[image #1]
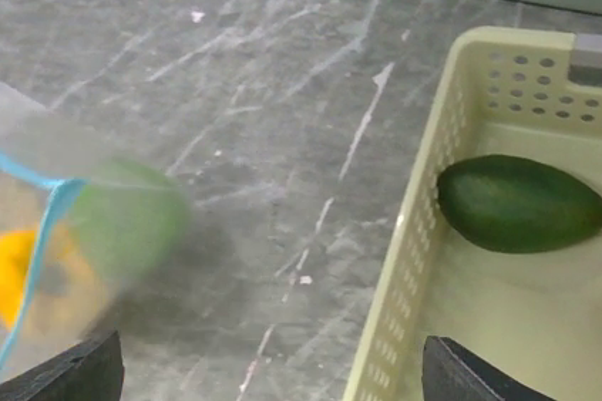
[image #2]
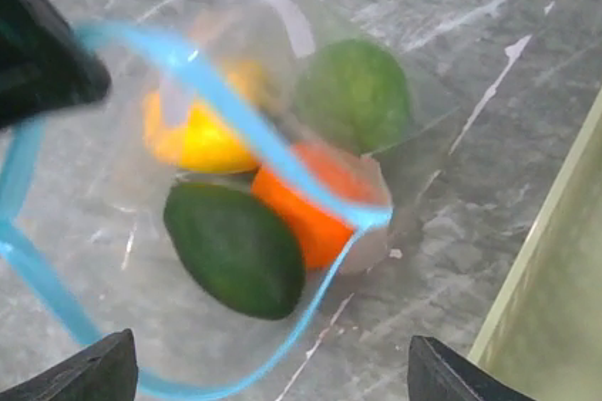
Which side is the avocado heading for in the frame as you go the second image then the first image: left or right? right
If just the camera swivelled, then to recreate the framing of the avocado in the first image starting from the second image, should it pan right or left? left
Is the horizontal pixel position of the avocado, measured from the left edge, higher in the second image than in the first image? no
